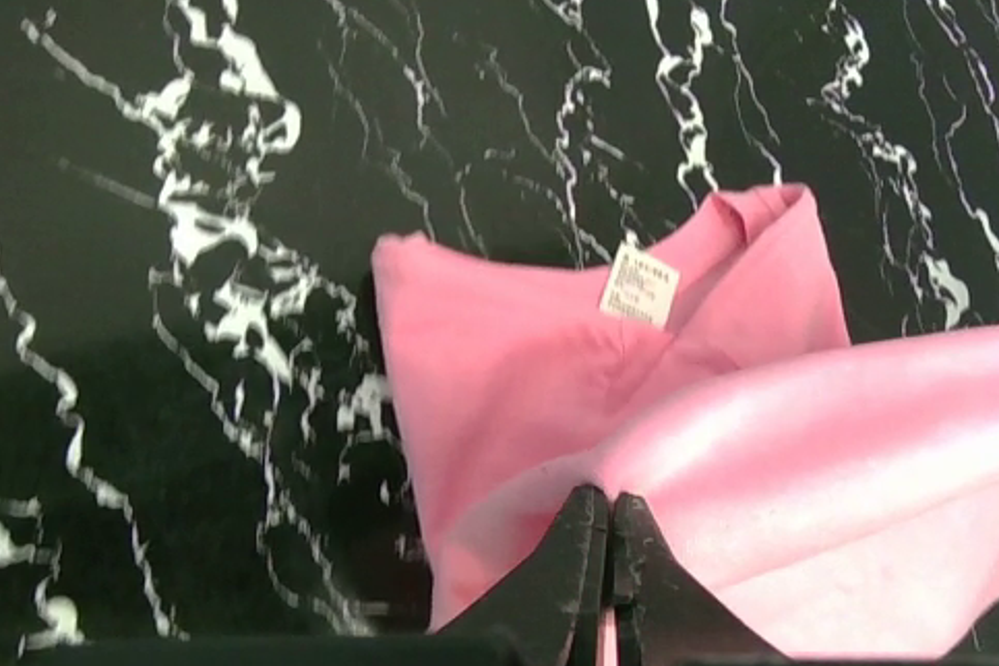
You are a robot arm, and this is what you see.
direction to move the tiny white neck tag to reach the cloth located at [857, 495], left or right: right
The cloth located at [857, 495] is the target; the vertical direction the tiny white neck tag needs to travel in the image is down.
